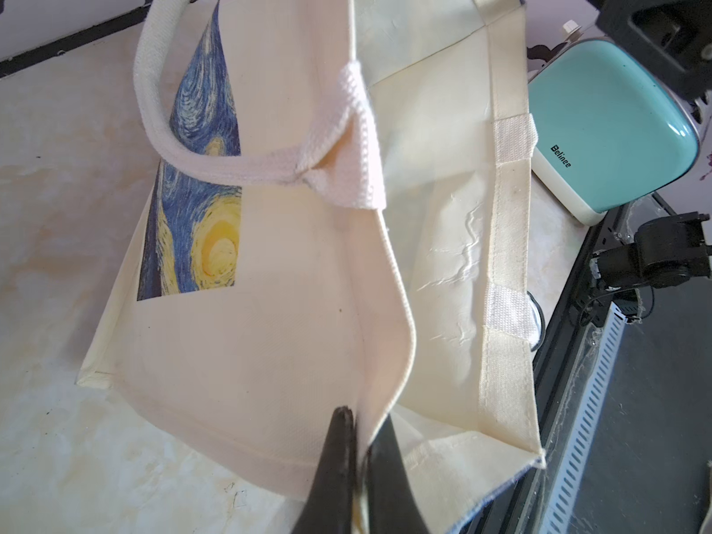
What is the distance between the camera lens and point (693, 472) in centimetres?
48.8

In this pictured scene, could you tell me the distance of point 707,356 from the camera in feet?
1.880

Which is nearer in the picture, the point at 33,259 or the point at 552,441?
the point at 33,259

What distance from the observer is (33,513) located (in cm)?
24.9

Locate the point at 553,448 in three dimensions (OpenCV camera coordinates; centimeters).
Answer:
(27.0, 23.2, 41.8)

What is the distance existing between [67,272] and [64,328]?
0.169 feet

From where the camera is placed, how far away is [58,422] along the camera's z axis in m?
0.266

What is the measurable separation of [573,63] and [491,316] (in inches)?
17.67

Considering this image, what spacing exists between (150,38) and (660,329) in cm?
80.7

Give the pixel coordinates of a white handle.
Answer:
[220, 163]

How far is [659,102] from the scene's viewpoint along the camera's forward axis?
1.352 feet

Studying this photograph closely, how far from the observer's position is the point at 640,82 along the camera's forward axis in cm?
41.1

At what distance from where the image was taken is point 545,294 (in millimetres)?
491

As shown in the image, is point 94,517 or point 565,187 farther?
point 565,187

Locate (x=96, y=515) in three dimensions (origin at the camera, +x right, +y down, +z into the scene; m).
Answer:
(-0.223, 0.199, 0.261)

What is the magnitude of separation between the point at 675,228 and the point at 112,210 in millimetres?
720

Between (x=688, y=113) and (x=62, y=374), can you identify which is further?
(x=688, y=113)

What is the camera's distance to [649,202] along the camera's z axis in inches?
25.52
